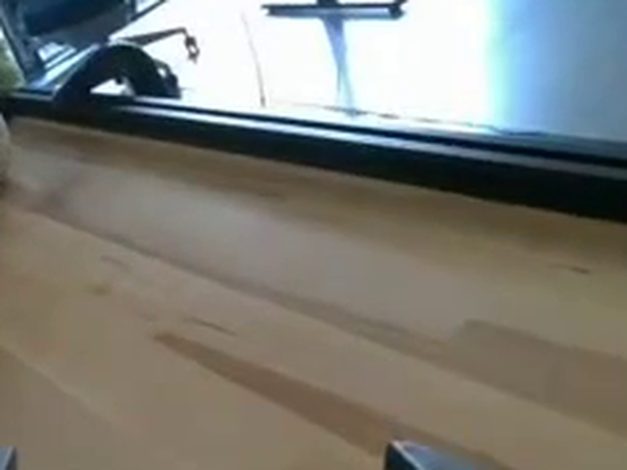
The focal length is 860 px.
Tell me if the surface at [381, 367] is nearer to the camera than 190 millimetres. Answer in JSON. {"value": false}
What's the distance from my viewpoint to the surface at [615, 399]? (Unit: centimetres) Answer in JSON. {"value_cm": 28.8}
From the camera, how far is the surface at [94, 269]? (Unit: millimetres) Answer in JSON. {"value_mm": 453}
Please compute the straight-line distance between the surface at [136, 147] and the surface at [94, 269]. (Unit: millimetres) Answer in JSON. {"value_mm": 153}
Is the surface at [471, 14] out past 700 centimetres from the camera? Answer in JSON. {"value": false}
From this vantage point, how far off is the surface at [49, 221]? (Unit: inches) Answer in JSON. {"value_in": 20.7}
